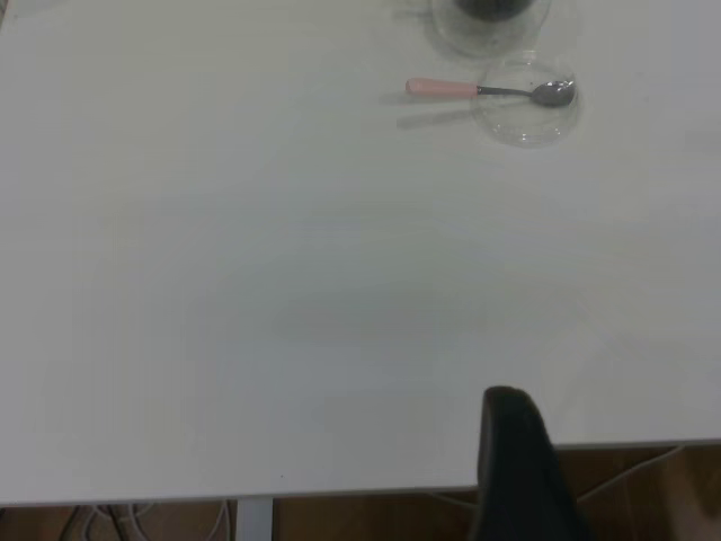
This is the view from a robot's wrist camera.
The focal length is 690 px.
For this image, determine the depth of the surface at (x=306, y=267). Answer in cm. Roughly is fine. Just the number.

51

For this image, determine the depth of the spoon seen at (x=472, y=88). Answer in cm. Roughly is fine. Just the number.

58

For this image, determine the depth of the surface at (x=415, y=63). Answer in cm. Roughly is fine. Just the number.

59

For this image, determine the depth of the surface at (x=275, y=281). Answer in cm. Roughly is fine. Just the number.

51

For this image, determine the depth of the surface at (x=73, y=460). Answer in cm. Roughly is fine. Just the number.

46

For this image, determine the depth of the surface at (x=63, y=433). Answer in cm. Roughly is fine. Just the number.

46

